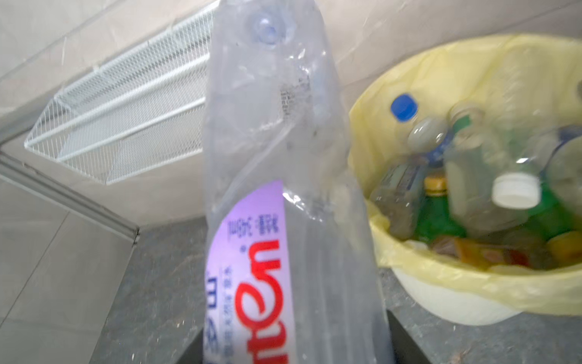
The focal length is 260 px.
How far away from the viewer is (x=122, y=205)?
32.26 inches

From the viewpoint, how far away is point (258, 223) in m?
0.06

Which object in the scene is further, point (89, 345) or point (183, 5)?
point (89, 345)

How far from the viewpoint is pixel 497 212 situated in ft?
0.84

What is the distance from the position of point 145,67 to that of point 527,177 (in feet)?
1.67

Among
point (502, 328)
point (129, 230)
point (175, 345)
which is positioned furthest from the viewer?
point (129, 230)

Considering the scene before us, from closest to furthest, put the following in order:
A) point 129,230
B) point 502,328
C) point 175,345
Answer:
point 502,328 < point 175,345 < point 129,230

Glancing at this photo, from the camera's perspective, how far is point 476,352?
1.212 feet

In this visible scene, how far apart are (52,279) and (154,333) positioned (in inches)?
12.87

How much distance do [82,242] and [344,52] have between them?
0.88 meters

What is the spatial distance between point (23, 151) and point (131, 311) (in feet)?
1.48

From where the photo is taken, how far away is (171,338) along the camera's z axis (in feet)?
2.00

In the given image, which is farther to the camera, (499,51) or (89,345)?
(89,345)

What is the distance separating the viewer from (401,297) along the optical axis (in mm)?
446

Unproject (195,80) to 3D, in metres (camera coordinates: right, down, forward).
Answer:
(-0.136, -0.136, 0.370)

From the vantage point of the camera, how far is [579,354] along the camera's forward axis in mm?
324

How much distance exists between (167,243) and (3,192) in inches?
15.26

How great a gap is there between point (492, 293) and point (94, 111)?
1.657 ft

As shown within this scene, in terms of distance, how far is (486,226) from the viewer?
0.884 feet

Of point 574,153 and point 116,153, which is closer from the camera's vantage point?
point 574,153

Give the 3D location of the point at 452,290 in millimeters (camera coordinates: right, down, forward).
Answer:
(120, 75, 187)

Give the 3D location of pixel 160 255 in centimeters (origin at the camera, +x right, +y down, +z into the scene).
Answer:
(-37.7, 19.8, 77.6)

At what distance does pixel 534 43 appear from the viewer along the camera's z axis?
0.25 meters
